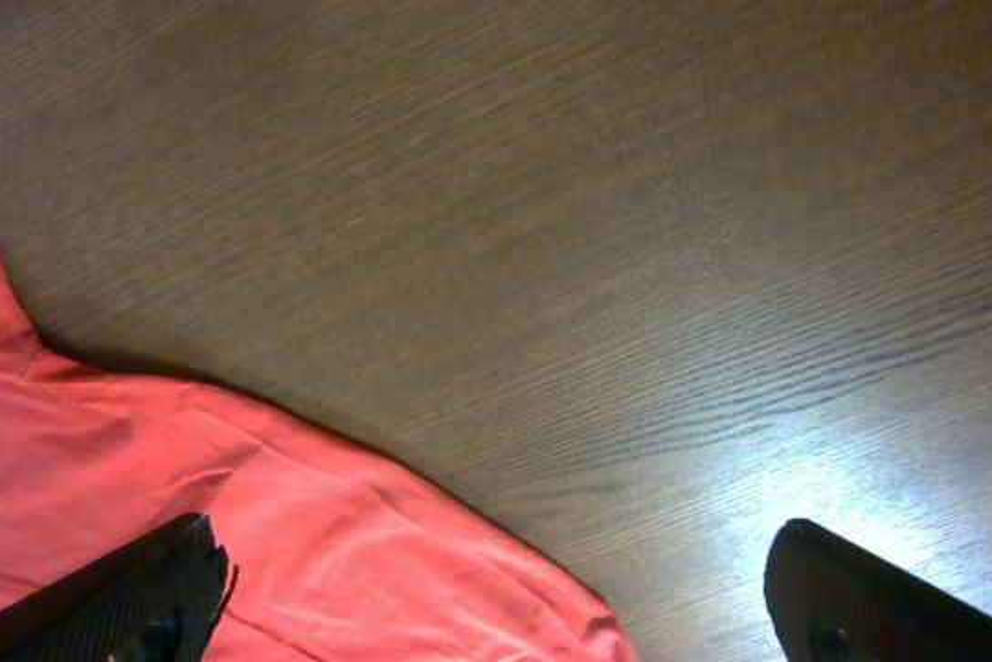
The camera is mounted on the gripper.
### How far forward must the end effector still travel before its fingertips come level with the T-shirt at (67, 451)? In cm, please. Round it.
About 17 centimetres.

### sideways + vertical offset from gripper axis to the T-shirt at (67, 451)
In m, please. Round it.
Shift 0.22 metres to the left and 0.11 metres down.

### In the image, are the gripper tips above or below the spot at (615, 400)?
In the image, the gripper tips are below the spot at (615, 400).

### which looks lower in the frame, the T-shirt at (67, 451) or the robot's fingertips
In the frame, the robot's fingertips appear lower than the T-shirt at (67, 451).

